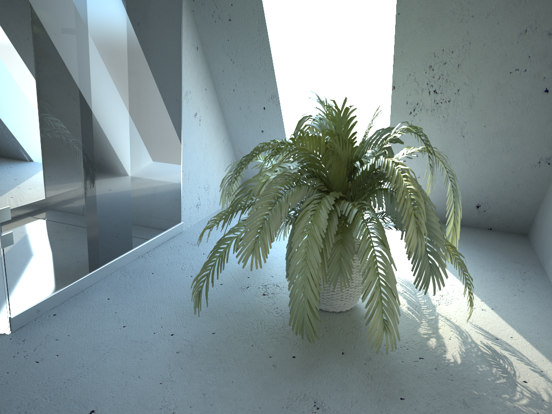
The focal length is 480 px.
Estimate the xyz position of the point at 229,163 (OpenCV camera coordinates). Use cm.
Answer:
(-33, -31, 338)

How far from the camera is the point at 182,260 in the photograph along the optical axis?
8.01ft

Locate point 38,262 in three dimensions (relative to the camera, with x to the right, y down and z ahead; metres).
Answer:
(-0.90, 0.21, 1.81)

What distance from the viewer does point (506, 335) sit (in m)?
1.92

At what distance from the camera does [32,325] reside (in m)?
1.78

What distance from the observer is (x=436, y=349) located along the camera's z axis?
1794 millimetres

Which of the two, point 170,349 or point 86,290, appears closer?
point 170,349

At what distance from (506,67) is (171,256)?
1904 millimetres

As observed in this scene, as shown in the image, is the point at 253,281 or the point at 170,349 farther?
the point at 253,281

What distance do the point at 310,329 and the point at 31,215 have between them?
1082 mm

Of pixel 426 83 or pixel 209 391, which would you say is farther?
pixel 426 83

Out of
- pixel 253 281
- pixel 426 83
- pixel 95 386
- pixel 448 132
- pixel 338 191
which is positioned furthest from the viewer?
pixel 448 132

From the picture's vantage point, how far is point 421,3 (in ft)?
7.15

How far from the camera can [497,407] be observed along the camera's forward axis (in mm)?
1500

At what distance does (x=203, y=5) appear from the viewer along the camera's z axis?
8.32 ft

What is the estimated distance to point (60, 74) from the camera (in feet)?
5.81

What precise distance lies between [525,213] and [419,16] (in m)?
1.52

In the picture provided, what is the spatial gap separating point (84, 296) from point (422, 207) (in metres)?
1.42

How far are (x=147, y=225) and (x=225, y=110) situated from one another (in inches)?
39.9

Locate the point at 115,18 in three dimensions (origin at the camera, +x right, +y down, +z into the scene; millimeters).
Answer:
(-677, -795, 2011)

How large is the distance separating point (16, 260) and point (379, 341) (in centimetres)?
129

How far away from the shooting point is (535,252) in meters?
2.87

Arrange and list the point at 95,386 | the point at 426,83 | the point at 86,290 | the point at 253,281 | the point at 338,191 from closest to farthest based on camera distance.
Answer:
1. the point at 95,386
2. the point at 338,191
3. the point at 86,290
4. the point at 253,281
5. the point at 426,83
